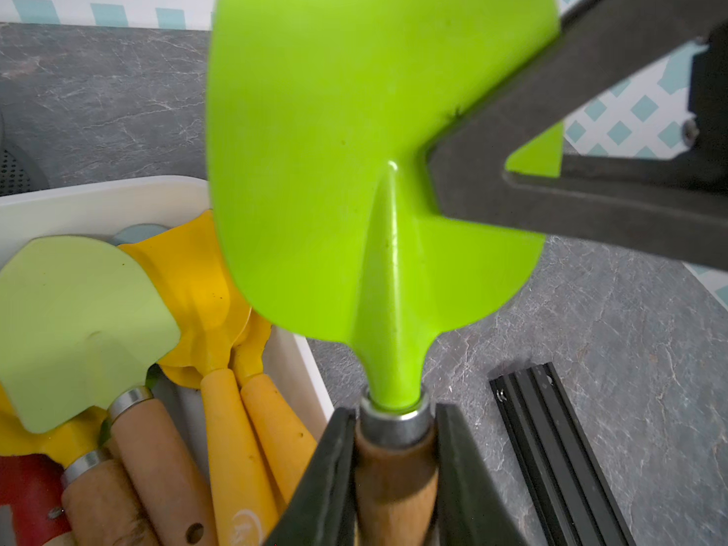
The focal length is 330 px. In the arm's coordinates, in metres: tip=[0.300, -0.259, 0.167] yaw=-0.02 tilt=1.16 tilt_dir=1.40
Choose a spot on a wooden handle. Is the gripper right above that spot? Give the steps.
Wooden handle: pixel (165, 474)
Going straight down, the gripper lands at: (392, 427)
Error right in the image ≈ -0.074 m
Error up in the image ≈ -0.003 m
Image right, in the arm's axes = (cos(yaw), sin(yaw)) = (cos(-0.02), sin(-0.02)) = (1.000, -0.020)
Image up, in the arm's axes = (-sin(yaw), cos(yaw)) = (0.020, 1.000)
Move = error right * image right + error up * image up = -0.074 * (1.000, -0.020) + (-0.003) * (0.020, 1.000) = (-0.074, -0.002) m
Target = tip + move = (0.300, -0.259) + (-0.074, -0.002) = (0.226, -0.261) m
Distance to move = sqrt((-0.074)^2 + (-0.002)^2) = 0.074 m
Lined up (within 0.02 m)? 0.074 >= 0.02, so no
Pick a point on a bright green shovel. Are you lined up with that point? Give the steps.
Bright green shovel: pixel (363, 45)
Going straight down, the gripper lands at: (392, 427)
Error right in the image ≈ -0.032 m
Error up in the image ≈ 0.034 m
Image right, in the arm's axes = (cos(yaw), sin(yaw)) = (cos(-0.02), sin(-0.02)) = (1.000, -0.020)
Image up, in the arm's axes = (-sin(yaw), cos(yaw)) = (0.020, 1.000)
Move = error right * image right + error up * image up = -0.032 * (1.000, -0.020) + 0.034 * (0.020, 1.000) = (-0.031, 0.035) m
Target = tip + move = (0.300, -0.259) + (-0.031, 0.035) = (0.269, -0.224) m
Distance to move = sqrt((-0.031)^2 + 0.035^2) = 0.047 m
Lined up (within 0.02 m)? 0.047 >= 0.02, so no
